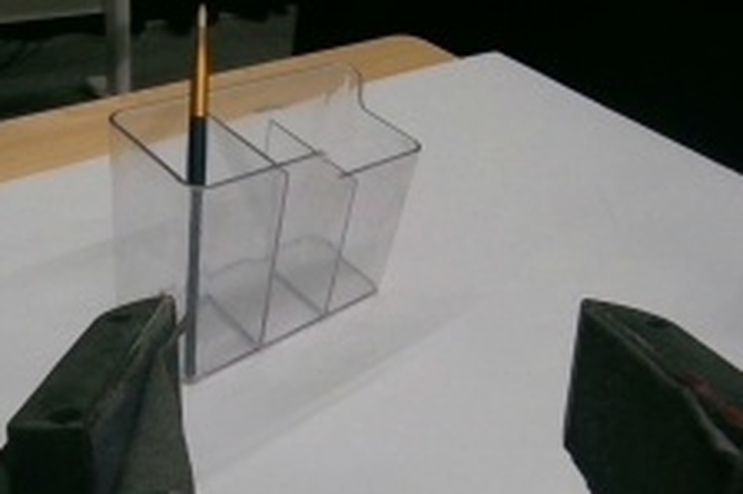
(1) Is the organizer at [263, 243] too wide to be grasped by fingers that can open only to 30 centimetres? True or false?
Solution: false
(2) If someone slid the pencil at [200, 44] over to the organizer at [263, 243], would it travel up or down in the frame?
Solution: down
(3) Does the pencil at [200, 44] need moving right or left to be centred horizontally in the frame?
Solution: right
